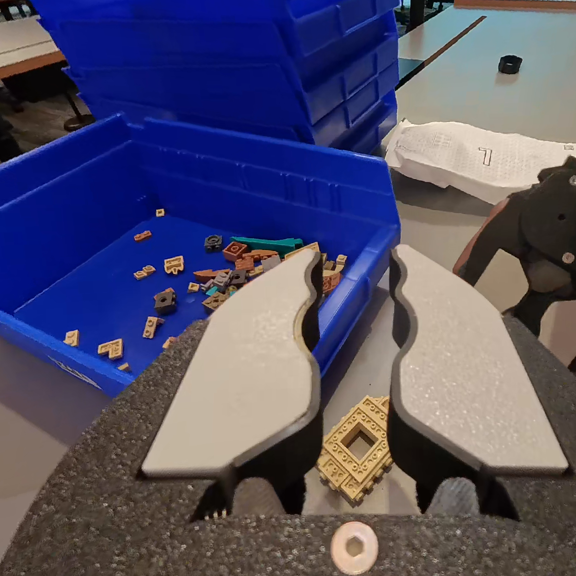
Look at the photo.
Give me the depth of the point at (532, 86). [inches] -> That's 28.1 inches.
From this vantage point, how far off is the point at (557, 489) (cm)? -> Its depth is about 5.4 centimeters.
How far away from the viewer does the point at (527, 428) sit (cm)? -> The camera is 6.2 centimeters from the point at (527, 428).
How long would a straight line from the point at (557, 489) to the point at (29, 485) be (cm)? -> Looks like 29.5 centimeters.
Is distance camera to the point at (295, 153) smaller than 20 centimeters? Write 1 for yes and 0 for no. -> 0
